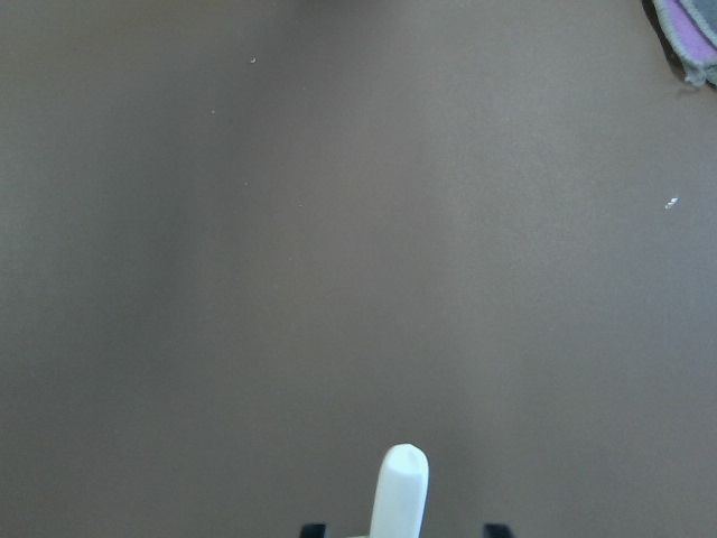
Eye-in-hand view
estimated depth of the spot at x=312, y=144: 12.4 in
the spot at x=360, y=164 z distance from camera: 12.0 in
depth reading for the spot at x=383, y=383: 10.2 in
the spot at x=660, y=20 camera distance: 12.4 in
